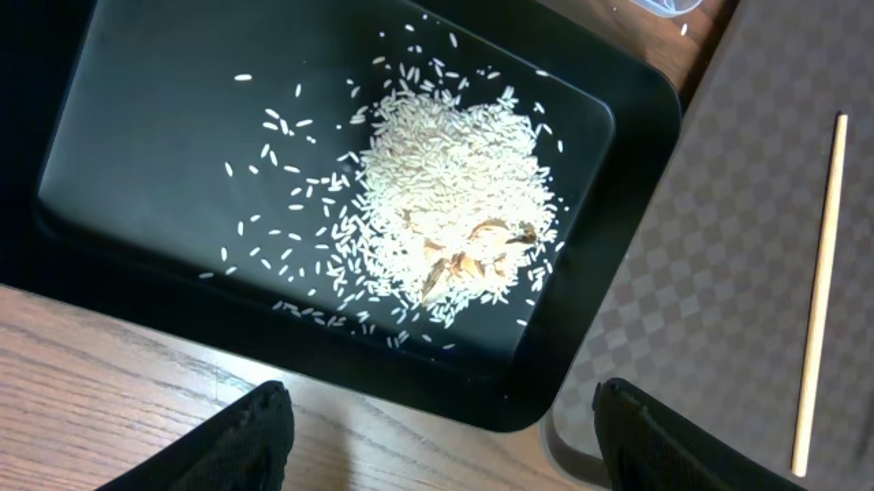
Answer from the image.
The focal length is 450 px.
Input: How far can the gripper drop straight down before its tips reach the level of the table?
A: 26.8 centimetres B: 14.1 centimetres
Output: B
